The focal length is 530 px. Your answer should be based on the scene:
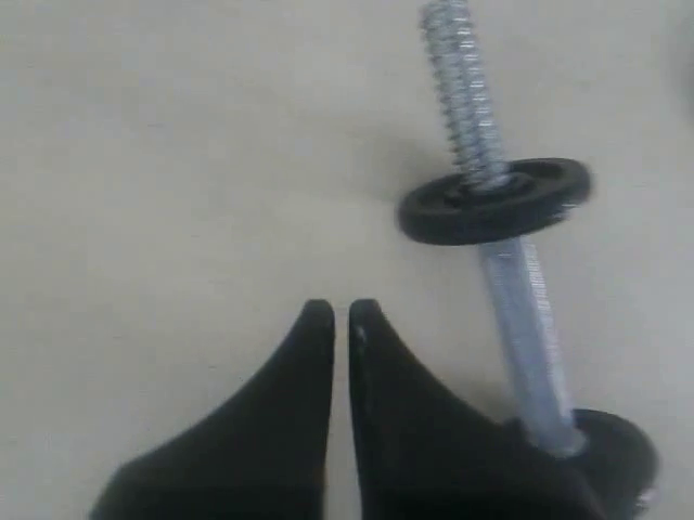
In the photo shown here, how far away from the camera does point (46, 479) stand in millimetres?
260

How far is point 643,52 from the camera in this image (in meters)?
0.361

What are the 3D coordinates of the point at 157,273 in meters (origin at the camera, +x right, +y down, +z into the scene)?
(-0.096, 0.019, 0.276)

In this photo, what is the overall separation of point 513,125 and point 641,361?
17.9 cm

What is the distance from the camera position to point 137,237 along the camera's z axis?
0.902 ft

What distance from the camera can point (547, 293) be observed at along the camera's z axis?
1.114ft

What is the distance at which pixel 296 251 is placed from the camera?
29.6 cm

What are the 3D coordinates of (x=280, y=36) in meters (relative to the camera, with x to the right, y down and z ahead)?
(-0.037, -0.113, 0.303)

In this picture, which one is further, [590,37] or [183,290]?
[590,37]

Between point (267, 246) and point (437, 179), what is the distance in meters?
0.110

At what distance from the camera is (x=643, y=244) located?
36.0cm

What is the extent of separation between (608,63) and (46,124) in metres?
0.339

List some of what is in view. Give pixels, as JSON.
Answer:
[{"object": "bar", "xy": [521, 314]}]

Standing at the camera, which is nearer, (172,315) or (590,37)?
(172,315)

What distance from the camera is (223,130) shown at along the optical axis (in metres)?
0.290

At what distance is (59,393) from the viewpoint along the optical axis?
0.863 feet

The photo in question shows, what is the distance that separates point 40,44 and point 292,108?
13.0 centimetres
